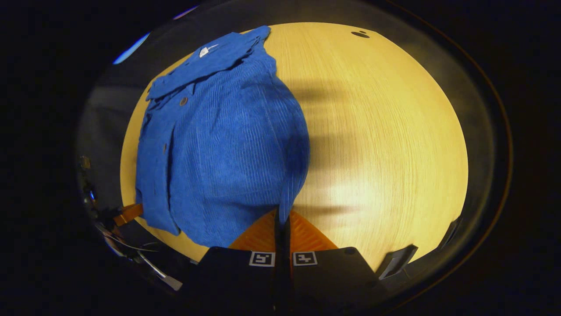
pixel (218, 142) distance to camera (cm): 16
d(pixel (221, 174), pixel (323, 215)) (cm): 13
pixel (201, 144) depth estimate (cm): 17
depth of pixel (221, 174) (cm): 15
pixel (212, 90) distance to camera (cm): 17
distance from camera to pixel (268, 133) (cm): 15
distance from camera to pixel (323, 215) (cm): 14
